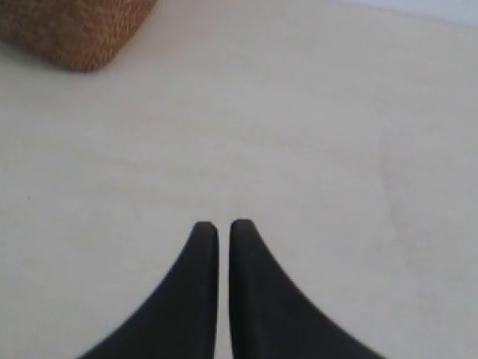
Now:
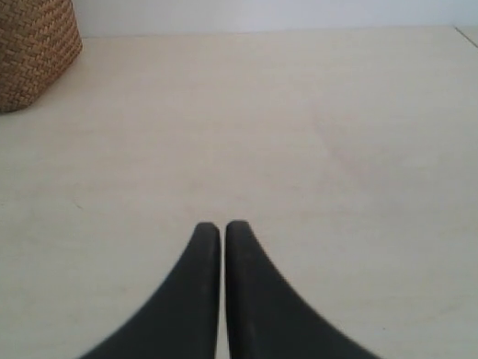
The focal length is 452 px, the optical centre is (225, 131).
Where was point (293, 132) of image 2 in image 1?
[360, 170]
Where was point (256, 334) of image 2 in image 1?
on the gripper
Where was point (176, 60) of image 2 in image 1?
[258, 31]
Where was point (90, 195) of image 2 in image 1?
[150, 206]
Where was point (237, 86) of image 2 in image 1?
[315, 87]
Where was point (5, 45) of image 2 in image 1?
[86, 18]
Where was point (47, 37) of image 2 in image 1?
[129, 5]
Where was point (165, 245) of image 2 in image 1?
hidden
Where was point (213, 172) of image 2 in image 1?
[270, 206]
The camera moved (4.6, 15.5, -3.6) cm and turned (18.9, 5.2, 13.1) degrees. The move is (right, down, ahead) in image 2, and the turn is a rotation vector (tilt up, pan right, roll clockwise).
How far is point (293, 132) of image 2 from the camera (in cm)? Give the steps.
In image 1: (360, 170)
Lens distortion: small
Without the rotation = (360, 170) rotated by (-18.9, -5.2, -13.1) degrees = (348, 296)
Disparity in y = 296 − 132 = 164 px
Pixels from centre = 296 − 131 = 165 px
Depth = (focal length × move down − pixels from centre × move ahead) / disparity = (452 × 15.5 − 165 × (-3.6)) / 164 = (7006 − (-594)) / 164 = 7600 / 164 = 46.3 cm
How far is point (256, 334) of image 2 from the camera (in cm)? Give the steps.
In image 1: it moves with the camera, so can't triangulate
Estimated depth ≈ 6.9 cm
